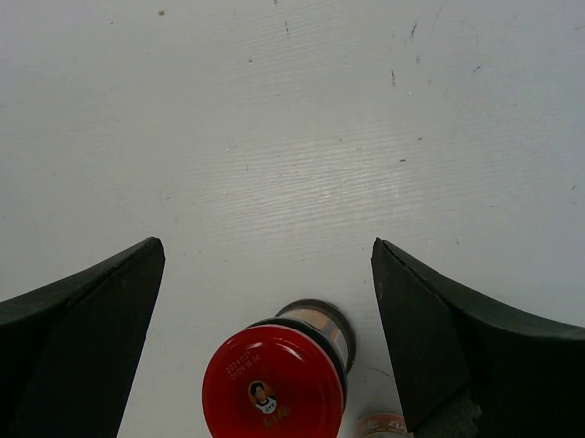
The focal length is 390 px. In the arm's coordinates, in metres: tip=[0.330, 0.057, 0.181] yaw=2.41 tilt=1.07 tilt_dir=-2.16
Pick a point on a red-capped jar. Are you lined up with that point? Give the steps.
Red-capped jar: at (275, 380)
Where the gripper would land if lowered vertically: (326, 260)
Offset right in the picture ~ -0.005 m
Offset up in the picture ~ -0.057 m
Picture right, in the arm's axes = (cos(yaw), sin(yaw)) = (cos(2.41), sin(2.41)) = (-0.744, 0.668)
Picture up, in the arm's axes = (-sin(yaw), cos(yaw)) = (-0.668, -0.744)
Move = offset right * picture right + offset up * picture up = -0.005 * (-0.744, 0.668) + (-0.057) * (-0.668, -0.744) = (0.042, 0.039) m
New position = tip + move = (0.330, 0.057) + (0.042, 0.039) = (0.372, 0.096) m
Distance to move = sqrt(0.042**2 + 0.039**2) = 0.057 m
Lined up (within 0.02 m)? 0.057 >= 0.02, so no
